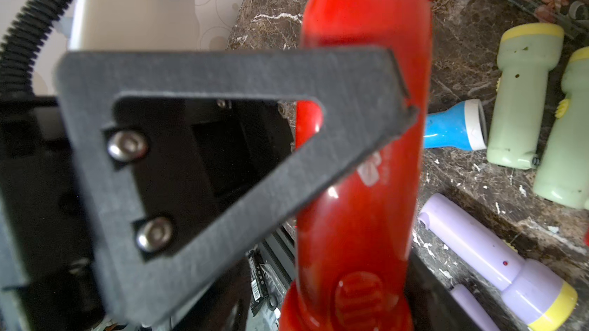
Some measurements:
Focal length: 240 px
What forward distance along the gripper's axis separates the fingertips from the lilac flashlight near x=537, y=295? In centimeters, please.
5.0
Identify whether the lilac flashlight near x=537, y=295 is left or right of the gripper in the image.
right
